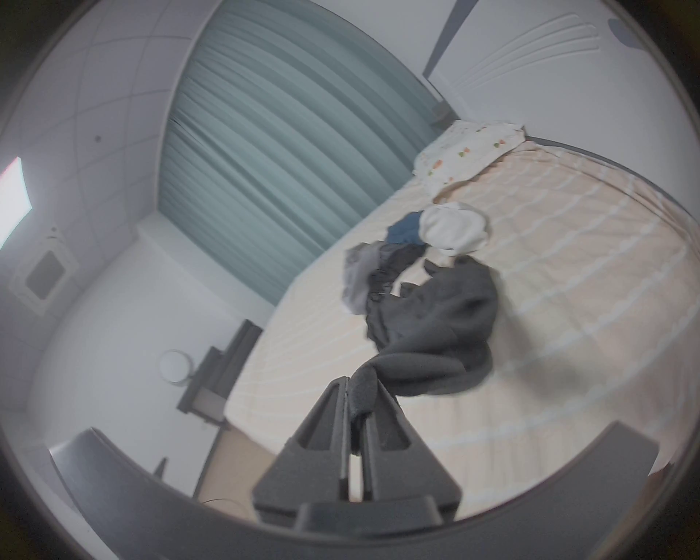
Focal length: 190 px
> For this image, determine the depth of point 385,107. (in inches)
42.7
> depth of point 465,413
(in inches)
7.8
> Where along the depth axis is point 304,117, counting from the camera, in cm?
121.8
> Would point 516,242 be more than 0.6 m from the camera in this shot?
no
